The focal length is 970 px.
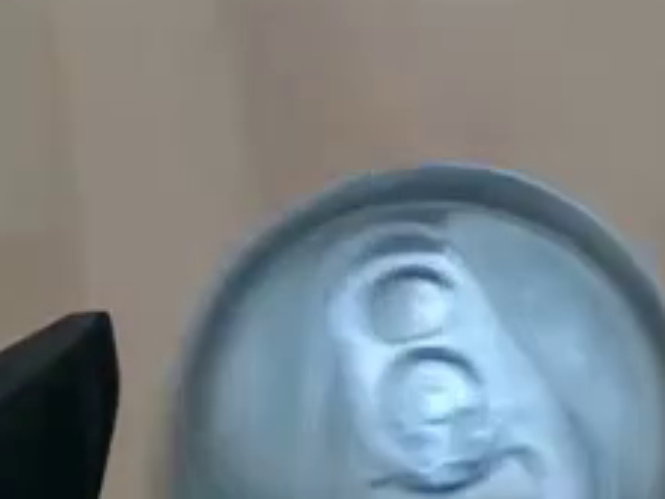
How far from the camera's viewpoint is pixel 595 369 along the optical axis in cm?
10.1

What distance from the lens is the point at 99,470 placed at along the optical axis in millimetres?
105

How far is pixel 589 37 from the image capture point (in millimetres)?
257

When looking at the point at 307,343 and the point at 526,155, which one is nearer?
the point at 307,343

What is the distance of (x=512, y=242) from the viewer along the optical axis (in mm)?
106

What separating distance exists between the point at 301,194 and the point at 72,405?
0.155m

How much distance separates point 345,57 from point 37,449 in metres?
0.191

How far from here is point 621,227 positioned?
23.3cm

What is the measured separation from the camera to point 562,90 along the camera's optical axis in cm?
25.1

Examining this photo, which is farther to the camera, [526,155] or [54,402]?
[526,155]

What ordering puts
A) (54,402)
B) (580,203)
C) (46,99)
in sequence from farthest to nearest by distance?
(46,99)
(580,203)
(54,402)

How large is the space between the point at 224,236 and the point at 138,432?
2.05 inches

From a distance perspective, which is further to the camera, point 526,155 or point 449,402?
point 526,155

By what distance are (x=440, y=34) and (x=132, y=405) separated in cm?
12.7

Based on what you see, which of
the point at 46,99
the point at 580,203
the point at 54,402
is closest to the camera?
the point at 54,402

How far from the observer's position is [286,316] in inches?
4.18

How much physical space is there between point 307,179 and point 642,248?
0.085 meters

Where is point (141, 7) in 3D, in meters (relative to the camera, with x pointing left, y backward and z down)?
(0.055, -0.279, -0.070)

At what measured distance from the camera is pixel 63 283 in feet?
0.800

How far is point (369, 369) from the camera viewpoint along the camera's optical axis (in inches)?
4.00

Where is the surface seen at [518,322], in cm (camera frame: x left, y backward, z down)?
(-2.0, -10.2, 0.8)

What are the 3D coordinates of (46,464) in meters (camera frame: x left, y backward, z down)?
(0.026, -0.090, 0.020)

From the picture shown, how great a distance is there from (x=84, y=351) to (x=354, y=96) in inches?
6.75
